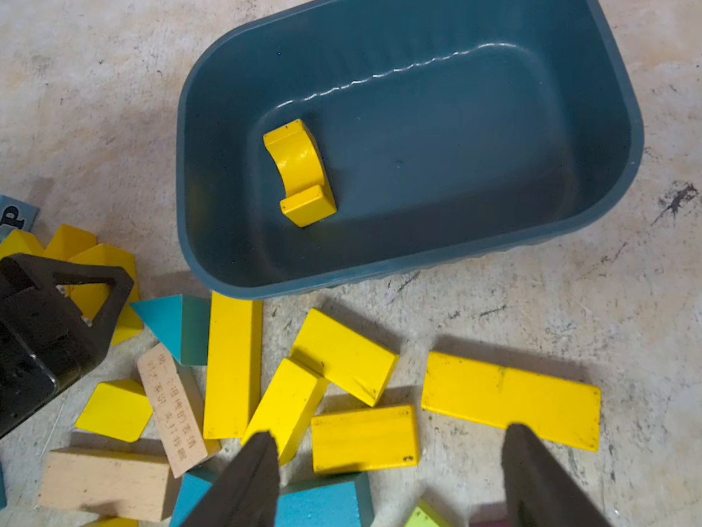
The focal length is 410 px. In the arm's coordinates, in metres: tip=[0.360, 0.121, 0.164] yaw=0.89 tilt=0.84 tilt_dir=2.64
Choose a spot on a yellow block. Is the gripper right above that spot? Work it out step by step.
Yellow block: at (480, 392)
Going straight down, the gripper lands at: (439, 424)
Error right in the picture ≈ 0.024 m
Error up in the picture ≈ 0.017 m
Picture right, in the arm's axes = (cos(yaw), sin(yaw)) = (cos(0.89), sin(0.89)) = (0.629, 0.777)
Picture up, in the arm's axes = (-sin(yaw), cos(yaw)) = (-0.777, 0.629)
Move = error right × picture right + error up × picture up = 0.024 × (0.629, 0.777) + 0.017 × (-0.777, 0.629) = (0.002, 0.029) m
New position = tip + move = (0.360, 0.121) + (0.002, 0.029) = (0.362, 0.150) m
Distance to move = √(0.002² + 0.029²) = 0.029 m
Lined up (within 0.02 m)? 0.029 ≥ 0.02, so no
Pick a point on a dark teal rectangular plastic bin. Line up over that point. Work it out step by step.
Dark teal rectangular plastic bin: at (452, 77)
Going straight down, the gripper lands at: (439, 424)
Error right in the picture ≈ 0.018 m
Error up in the picture ≈ 0.211 m
Picture right, in the arm's axes = (cos(yaw), sin(yaw)) = (cos(0.89), sin(0.89)) = (0.629, 0.777)
Picture up, in the arm's axes = (-sin(yaw), cos(yaw)) = (-0.777, 0.629)
Move = error right × picture right + error up × picture up = 0.018 × (0.629, 0.777) + 0.211 × (-0.777, 0.629) = (-0.153, 0.147) m
New position = tip + move = (0.360, 0.121) + (-0.153, 0.147) = (0.207, 0.268) m
Distance to move = √((-0.153)² + 0.147²) = 0.212 m
Lined up before moving (within 0.02 m)? 0.212 ≥ 0.02, so no
